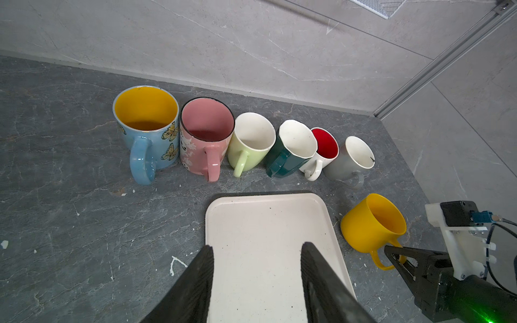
To get to the pale green mug at column 254, row 137 in this view, which way must the yellow mug at column 374, row 222 slide, left or right? left
Which is positioned farther from the gripper's fingertips, the dark teal mug at column 277, row 159 or the grey mug at column 354, row 160? grey mug
Does the white mug at column 331, row 148 show up to the right of the hand in the frame? Yes
